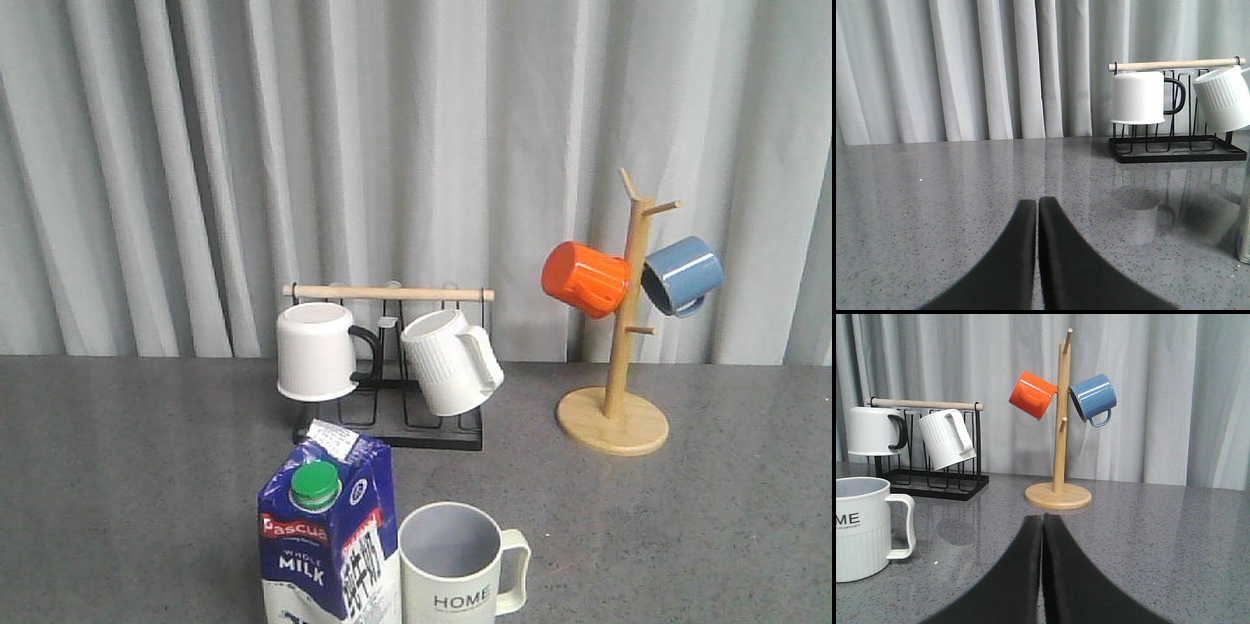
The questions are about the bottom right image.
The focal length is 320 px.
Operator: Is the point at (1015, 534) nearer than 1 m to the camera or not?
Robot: yes
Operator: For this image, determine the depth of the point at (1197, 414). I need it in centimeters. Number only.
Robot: 70.7
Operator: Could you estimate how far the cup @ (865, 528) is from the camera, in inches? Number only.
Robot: 13.3
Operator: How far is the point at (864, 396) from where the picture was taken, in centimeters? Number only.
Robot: 83.8
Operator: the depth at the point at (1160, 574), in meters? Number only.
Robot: 0.385
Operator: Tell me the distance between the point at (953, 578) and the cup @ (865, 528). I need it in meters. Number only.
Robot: 0.106
